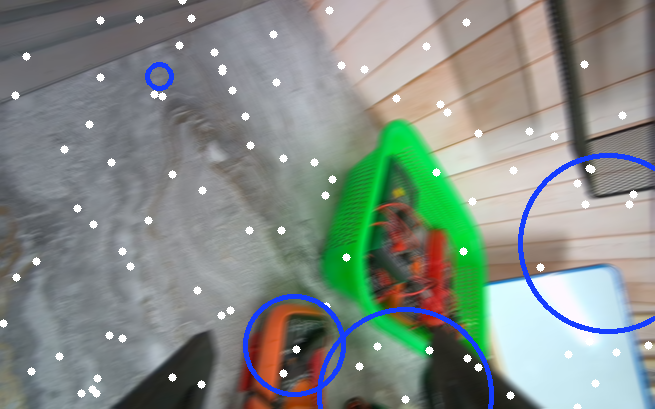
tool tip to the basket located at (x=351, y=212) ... 8 inches.
